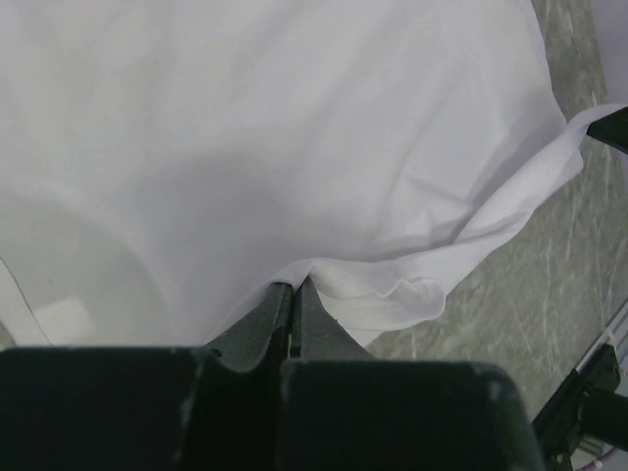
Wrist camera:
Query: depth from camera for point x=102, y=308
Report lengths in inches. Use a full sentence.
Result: Along the camera's viewing axis, point x=102, y=308 is 8.9in out.
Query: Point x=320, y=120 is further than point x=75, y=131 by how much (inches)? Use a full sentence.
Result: Along the depth axis, point x=320, y=120 lies beyond point x=75, y=131 by 3.2in.
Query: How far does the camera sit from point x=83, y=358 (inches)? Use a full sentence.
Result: The estimated depth of point x=83, y=358 from the camera is 1.3in.
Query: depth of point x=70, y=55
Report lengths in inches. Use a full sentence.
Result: Seen from the camera, point x=70, y=55 lies at a depth of 8.4in.
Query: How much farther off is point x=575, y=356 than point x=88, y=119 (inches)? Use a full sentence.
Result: Relative to point x=88, y=119, point x=575, y=356 is further back by 11.2in.
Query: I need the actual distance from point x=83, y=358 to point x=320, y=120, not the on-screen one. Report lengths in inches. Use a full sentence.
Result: distance from point x=83, y=358 to point x=320, y=120 is roughly 11.2in
